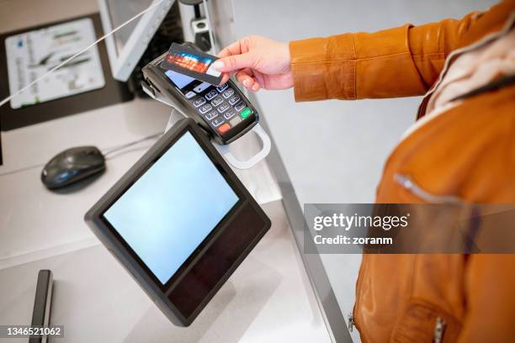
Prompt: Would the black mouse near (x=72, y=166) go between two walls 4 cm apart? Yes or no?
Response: no

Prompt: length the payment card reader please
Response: 20.4 cm

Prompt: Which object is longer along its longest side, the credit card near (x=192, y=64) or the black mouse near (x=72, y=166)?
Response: the black mouse

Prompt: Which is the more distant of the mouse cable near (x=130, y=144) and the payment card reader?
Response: the mouse cable

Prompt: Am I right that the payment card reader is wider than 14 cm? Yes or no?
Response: no

